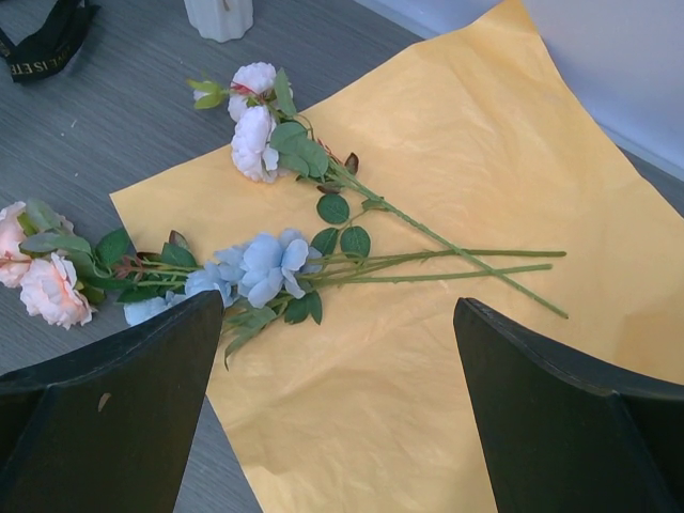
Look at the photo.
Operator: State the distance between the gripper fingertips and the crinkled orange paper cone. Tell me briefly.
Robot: Estimated at 26.5 cm.
